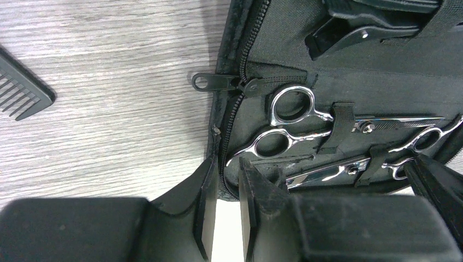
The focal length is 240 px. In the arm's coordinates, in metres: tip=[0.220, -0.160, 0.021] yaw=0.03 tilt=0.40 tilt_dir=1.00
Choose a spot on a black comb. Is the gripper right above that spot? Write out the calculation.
Black comb: pixel (26, 96)
Spot straight below the gripper: (225, 156)
Offset right in the picture ~ -0.096 m
Offset up in the picture ~ 0.049 m
Picture right, in the arm's axes = (cos(yaw), sin(yaw)) = (cos(0.03), sin(0.03)) = (1.000, 0.030)
Picture up, in the arm's axes = (-sin(yaw), cos(yaw)) = (-0.030, 1.000)
Move = offset right * picture right + offset up * picture up = -0.096 * (1.000, 0.030) + 0.049 * (-0.030, 1.000) = (-0.097, 0.046) m
New position = tip + move = (0.220, -0.160) + (-0.097, 0.046) = (0.123, -0.114) m
Distance to move = sqrt((-0.097)**2 + 0.046**2) = 0.107 m
Lined up (within 0.02 m)? 0.107 >= 0.02, so no
